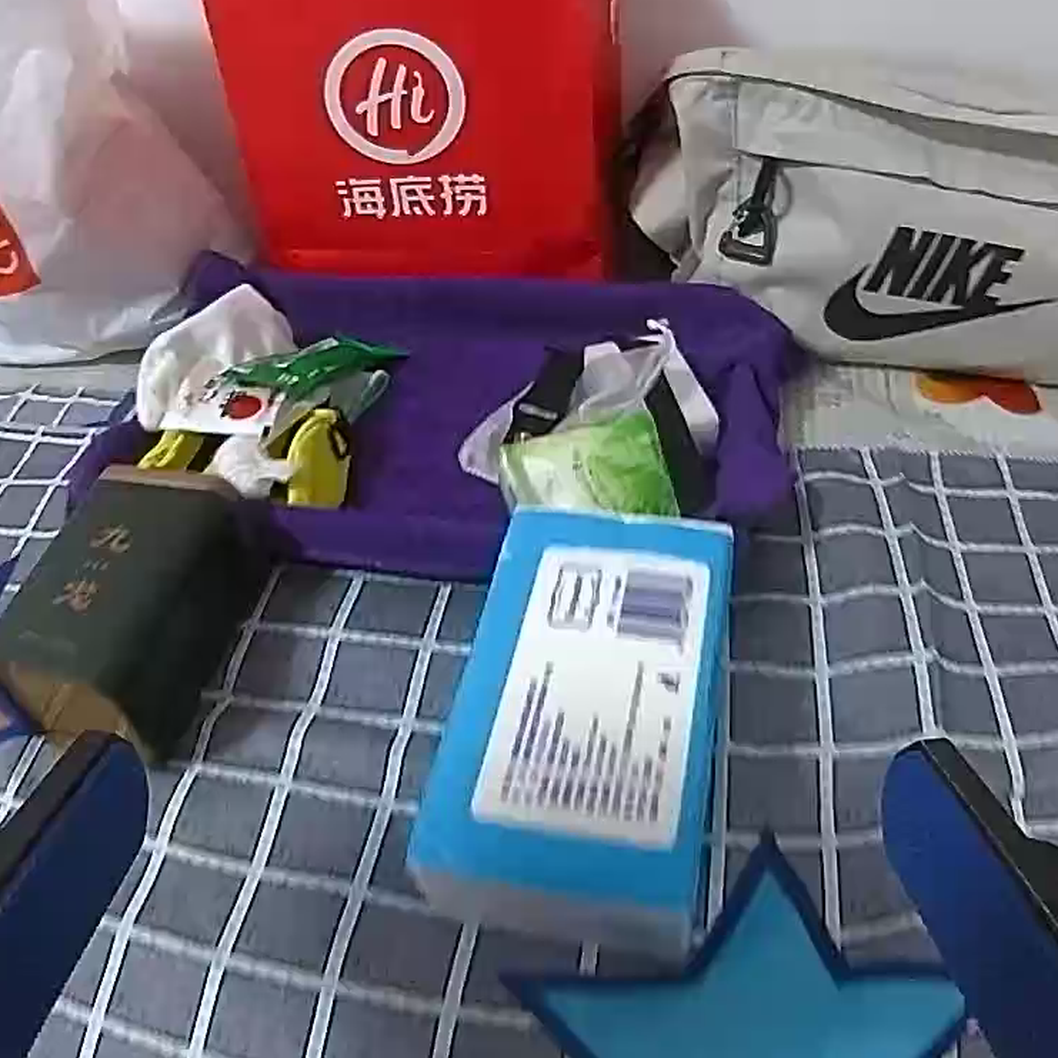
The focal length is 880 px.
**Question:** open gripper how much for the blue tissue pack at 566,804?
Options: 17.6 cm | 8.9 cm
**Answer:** 8.9 cm

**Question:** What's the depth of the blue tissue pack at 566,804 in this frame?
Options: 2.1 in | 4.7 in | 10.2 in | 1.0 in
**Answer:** 10.2 in

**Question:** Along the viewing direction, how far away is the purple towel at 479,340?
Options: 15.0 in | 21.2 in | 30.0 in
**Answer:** 21.2 in

